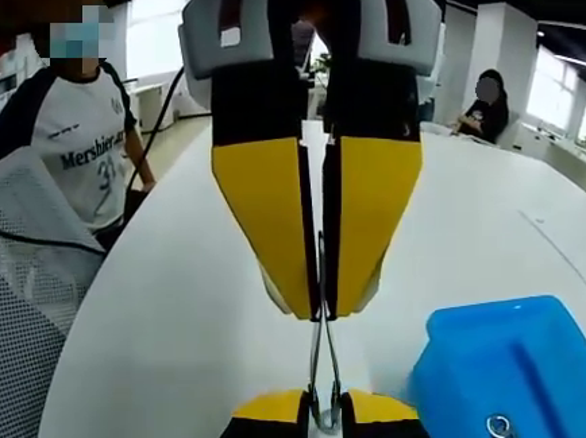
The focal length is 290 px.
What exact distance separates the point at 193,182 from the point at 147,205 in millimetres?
78

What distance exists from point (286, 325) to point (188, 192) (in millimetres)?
250

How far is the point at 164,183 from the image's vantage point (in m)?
0.395

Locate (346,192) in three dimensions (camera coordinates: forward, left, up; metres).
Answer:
(0.065, -0.012, 0.006)

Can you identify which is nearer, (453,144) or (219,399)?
(219,399)

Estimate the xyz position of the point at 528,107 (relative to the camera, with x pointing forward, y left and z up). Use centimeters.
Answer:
(332.0, -377.1, 210.9)

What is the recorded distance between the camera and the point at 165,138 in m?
3.500

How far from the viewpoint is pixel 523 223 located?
33.2 cm

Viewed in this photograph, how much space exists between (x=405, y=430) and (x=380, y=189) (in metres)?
0.069

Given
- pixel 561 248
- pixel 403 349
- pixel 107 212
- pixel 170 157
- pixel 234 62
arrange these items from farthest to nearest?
1. pixel 170 157
2. pixel 107 212
3. pixel 561 248
4. pixel 403 349
5. pixel 234 62

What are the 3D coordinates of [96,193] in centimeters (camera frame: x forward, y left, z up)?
(58.3, 48.3, 8.3)

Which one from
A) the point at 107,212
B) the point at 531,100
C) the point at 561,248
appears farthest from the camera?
the point at 531,100

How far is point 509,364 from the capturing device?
0.143 metres

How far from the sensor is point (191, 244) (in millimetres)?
269

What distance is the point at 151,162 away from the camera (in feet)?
8.886

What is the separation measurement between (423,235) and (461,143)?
22.85 inches

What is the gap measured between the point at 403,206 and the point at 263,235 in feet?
0.110

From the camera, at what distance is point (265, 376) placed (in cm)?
15.4

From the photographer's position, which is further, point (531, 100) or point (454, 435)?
point (531, 100)

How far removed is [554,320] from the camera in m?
0.130

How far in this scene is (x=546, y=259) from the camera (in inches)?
10.13

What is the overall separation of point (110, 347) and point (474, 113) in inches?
100.54

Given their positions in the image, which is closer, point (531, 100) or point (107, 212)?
point (107, 212)
